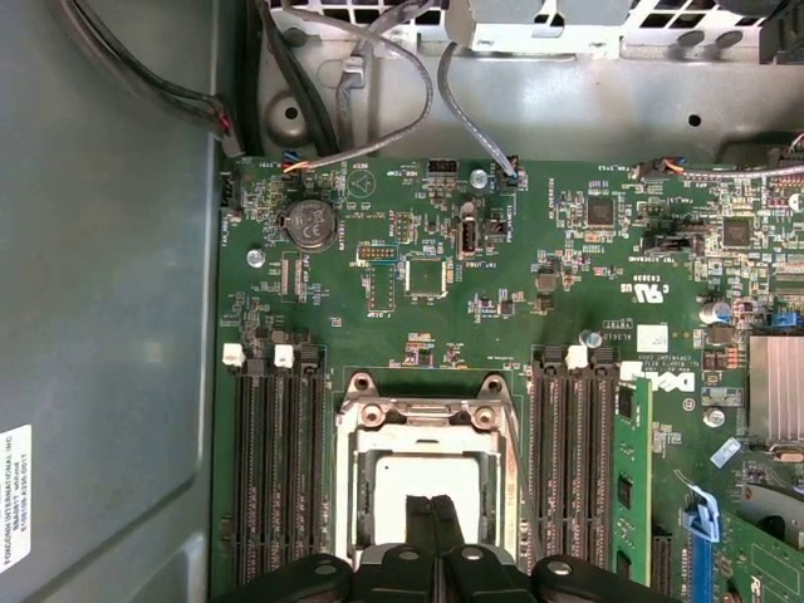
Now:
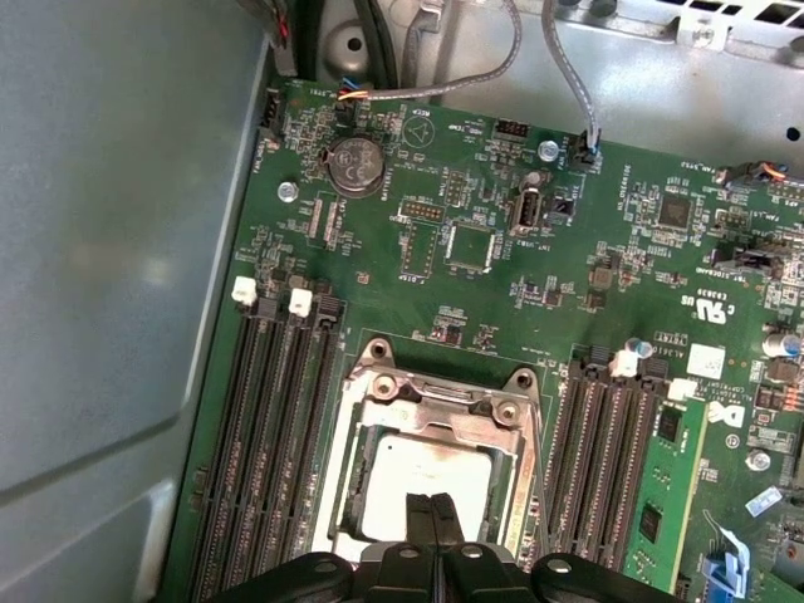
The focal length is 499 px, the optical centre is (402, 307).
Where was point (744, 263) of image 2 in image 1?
[667, 247]
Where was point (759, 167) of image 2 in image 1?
[662, 163]
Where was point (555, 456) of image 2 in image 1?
[534, 447]
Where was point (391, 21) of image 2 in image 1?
[320, 85]
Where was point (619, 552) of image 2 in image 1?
[606, 521]
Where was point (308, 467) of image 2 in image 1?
[319, 498]
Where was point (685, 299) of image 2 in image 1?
[624, 287]
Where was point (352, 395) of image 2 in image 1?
[345, 427]
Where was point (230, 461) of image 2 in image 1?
[249, 505]
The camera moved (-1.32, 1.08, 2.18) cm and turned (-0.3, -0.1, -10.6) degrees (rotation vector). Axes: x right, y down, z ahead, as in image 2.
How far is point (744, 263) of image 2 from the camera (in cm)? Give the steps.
Match in image 1: (667, 247)
Lens distortion: small
With the camera's turn undone = (667, 247) rotated by (0.3, 0.1, 10.6) degrees = (675, 294)
Parallax in x = 675 - 744 = -69 px
Pixels from centre = 675 - 402 = 273 px
Depth = (focal length × move right - pixels from centre × move ahead) / parallax = (499 × (-1.32) - 273 × 2.18) / (-69) = (-658.68 - 595.14) / (-69) = -1253.82 / (-69) = 18.2 cm
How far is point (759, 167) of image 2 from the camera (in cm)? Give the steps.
Match in image 1: (662, 163)
Lens distortion: small
With the camera's turn undone = (662, 163) rotated by (0.3, 0.1, 10.6) degrees = (686, 211)
Parallax in x = 686 - 759 = -73 px
Pixels from centre = 686 - 402 = 284 px
Depth = (focal length × move right - pixels from centre × move ahead) / parallax = (499 × (-1.32) - 284 × 2.18) / (-73) = (-658.68 - 619.12) / (-73) = -1277.8 / (-73) = 17.5 cm
